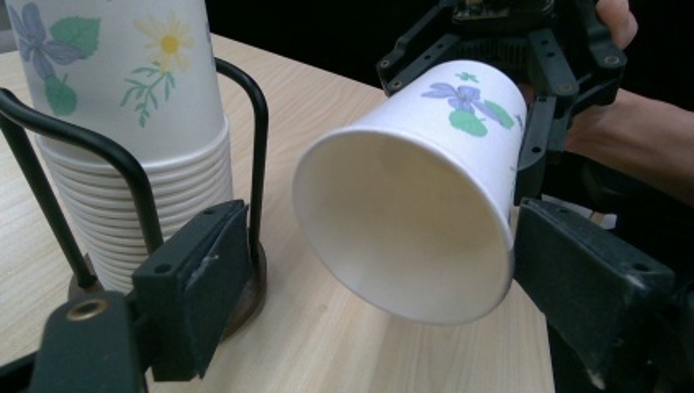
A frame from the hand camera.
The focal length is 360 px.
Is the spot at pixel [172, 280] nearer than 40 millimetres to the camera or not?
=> No.
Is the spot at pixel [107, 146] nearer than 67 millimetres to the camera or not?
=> No.
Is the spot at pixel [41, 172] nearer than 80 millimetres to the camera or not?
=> No.
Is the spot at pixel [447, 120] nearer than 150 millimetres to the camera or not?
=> Yes.
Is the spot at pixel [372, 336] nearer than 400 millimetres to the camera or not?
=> Yes.
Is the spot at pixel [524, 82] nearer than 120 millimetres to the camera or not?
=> No.
